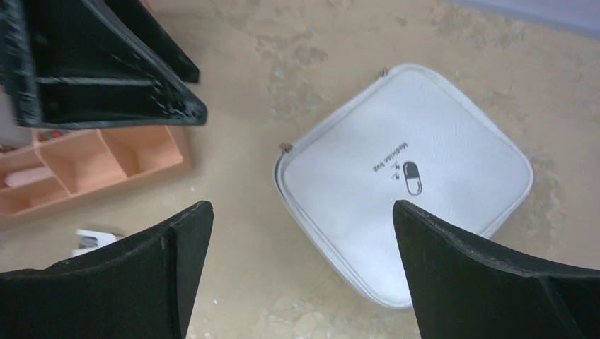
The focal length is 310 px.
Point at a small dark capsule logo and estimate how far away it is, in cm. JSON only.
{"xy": [409, 167], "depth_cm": 35.9}
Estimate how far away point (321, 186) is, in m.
0.363
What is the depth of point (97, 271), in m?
0.068
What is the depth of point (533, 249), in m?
0.429
